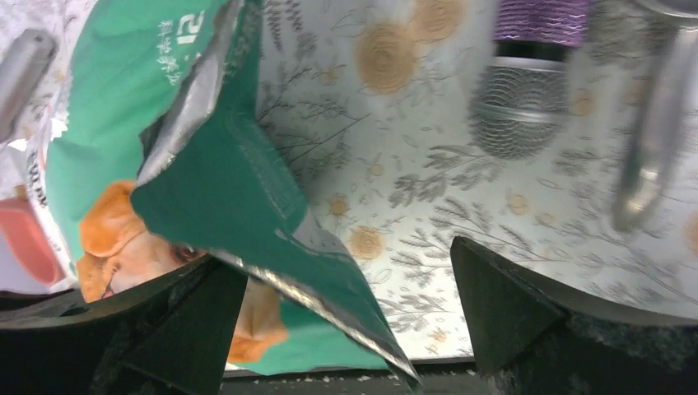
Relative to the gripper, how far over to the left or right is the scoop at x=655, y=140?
Right: 16.4 centimetres.
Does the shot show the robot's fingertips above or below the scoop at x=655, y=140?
Below.
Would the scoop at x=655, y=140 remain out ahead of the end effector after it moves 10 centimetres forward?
No.
